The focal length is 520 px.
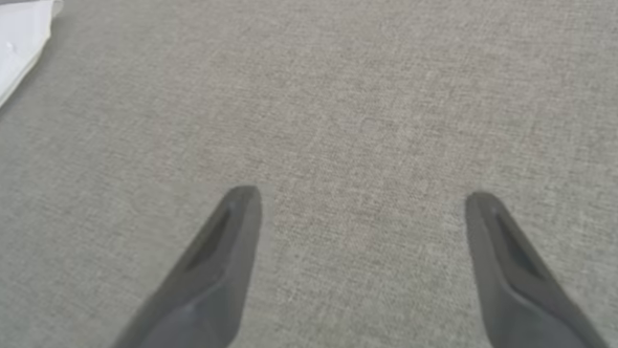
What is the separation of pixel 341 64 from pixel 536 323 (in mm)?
155

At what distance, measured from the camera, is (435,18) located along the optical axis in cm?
21.5

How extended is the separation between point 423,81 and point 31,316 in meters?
0.16

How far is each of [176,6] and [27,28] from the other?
8.7 cm

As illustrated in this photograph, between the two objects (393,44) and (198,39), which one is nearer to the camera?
(393,44)

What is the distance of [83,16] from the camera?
33.8cm

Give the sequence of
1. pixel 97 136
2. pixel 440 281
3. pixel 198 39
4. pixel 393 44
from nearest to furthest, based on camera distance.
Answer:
pixel 440 281 → pixel 393 44 → pixel 97 136 → pixel 198 39

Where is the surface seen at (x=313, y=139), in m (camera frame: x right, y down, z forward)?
(0.002, -0.012, 0.188)

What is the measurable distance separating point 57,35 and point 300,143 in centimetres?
22.3

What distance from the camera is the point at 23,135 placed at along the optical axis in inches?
10.06

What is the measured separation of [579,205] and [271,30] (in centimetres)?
16.6

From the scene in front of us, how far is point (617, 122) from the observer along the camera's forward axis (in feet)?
0.49

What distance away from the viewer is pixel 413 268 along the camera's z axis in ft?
0.46

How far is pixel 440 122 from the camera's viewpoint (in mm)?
173

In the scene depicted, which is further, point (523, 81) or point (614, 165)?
point (523, 81)

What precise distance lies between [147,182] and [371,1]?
131 mm

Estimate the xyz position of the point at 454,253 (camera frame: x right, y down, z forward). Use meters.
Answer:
(0.040, 0.022, 0.140)

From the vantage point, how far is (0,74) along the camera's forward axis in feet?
0.92

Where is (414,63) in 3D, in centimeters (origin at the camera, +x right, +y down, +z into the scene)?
(4.2, -4.3, 19.8)

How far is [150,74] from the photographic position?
25.7 cm

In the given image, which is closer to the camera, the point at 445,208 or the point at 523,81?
the point at 445,208

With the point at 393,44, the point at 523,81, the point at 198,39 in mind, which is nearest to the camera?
the point at 523,81

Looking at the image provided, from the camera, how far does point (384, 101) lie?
0.620 ft
